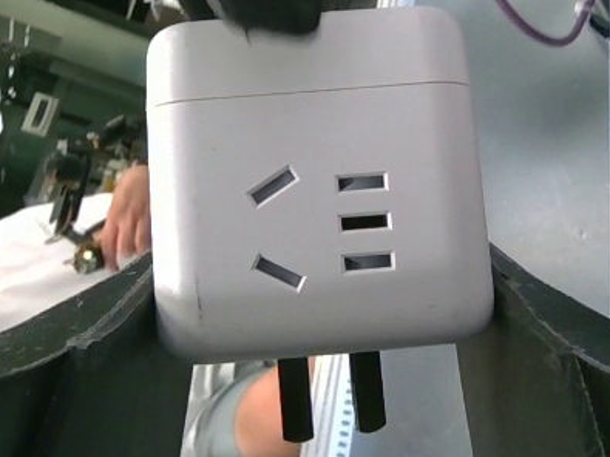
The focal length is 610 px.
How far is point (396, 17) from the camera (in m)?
0.100
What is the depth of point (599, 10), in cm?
51.4
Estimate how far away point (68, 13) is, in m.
4.949
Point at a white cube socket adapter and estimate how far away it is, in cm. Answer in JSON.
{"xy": [317, 187], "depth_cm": 9.6}
